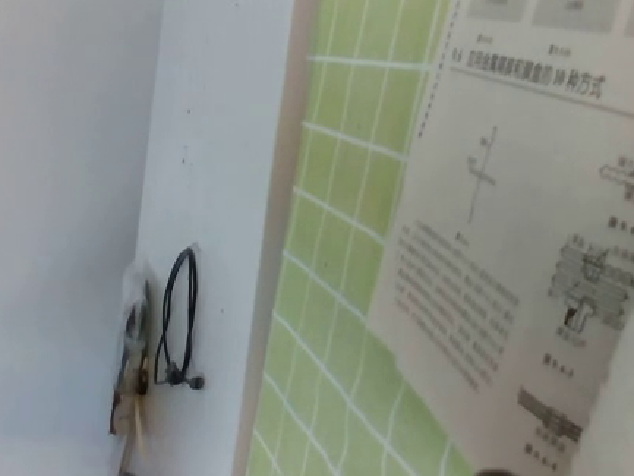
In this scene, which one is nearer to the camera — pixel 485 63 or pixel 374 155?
pixel 485 63

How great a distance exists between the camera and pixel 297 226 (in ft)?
1.805

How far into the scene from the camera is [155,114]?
45.21 inches

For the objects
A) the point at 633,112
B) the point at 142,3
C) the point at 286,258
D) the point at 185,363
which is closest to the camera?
the point at 633,112

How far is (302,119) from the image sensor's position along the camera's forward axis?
567 mm

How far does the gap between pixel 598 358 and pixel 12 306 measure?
134.8cm

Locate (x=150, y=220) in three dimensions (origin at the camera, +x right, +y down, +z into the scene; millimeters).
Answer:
(-205, -22, 1090)

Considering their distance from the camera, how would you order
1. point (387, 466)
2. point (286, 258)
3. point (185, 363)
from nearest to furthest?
point (387, 466) → point (286, 258) → point (185, 363)

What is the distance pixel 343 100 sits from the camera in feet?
1.648

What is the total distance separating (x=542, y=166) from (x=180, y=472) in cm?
57.9

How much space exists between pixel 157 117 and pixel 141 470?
44.8 centimetres

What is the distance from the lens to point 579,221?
0.239 meters

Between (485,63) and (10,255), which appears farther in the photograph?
(10,255)

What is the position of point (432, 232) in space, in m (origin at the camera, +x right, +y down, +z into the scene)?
(0.043, -0.002, 0.330)

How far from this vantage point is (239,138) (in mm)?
729

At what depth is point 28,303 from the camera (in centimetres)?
144.6

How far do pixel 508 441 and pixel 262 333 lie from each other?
1.241 feet

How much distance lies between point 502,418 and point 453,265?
0.068 metres

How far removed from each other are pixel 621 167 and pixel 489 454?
90mm

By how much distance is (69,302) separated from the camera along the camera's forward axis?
1.459 meters

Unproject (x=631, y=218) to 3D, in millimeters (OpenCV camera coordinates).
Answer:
(76, -4, 220)

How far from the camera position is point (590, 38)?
0.255 m

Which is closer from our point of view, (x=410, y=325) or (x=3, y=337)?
(x=410, y=325)
